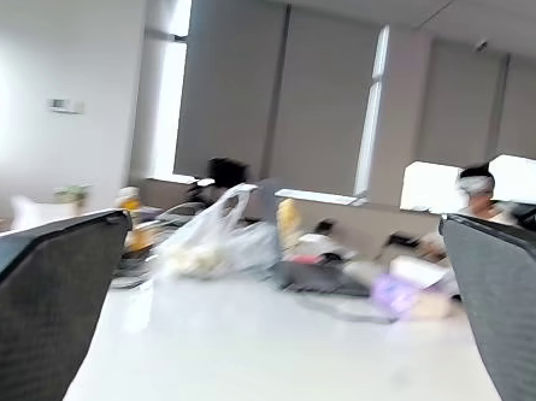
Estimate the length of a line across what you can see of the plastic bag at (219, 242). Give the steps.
Actual size ≈ 23.9 cm
Edges: (166, 269), (260, 222)
Size in the image = √((260 - 166)² + (269 - 222)²) = 105 px
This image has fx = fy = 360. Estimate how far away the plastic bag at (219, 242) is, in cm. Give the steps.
Depth = focal length · actual size / size in the image = 360 · 23.9 / 105 = 81.9 cm
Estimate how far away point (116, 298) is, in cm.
62.7
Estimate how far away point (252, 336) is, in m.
0.54
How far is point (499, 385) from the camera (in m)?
0.07
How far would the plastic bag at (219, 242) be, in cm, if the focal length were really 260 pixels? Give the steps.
Depth = focal length · actual size / size in the image = 260 · 23.9 / 105 = 59.2 cm
